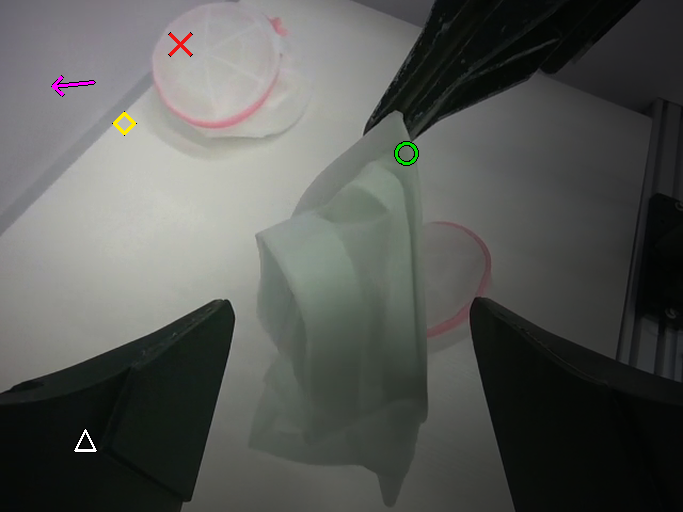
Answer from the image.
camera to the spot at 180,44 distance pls 49.5 centimetres
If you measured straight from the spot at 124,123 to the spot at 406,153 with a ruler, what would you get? 55.5 centimetres
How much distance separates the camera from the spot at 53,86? 49.0 centimetres
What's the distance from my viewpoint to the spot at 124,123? 55.9 centimetres
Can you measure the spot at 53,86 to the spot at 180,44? 15.9 centimetres
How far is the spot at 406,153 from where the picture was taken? 13.0 centimetres
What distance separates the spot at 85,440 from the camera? 6.9 centimetres
